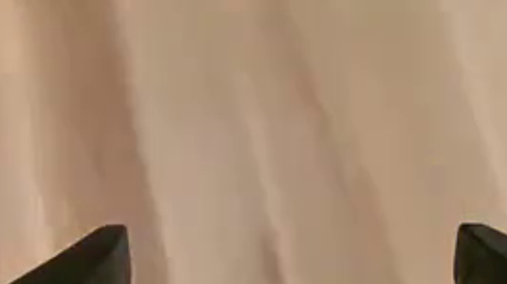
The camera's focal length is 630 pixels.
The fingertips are 140 mm off the table.
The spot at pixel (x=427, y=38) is 0 mm above the table.
